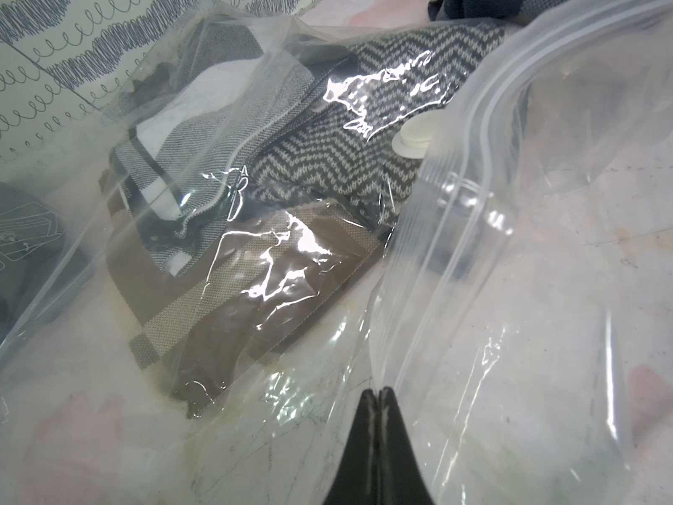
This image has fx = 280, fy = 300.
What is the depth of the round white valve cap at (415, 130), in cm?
21.1
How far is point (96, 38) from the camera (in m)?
0.334
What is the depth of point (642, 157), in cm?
22.2
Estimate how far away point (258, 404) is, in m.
0.225
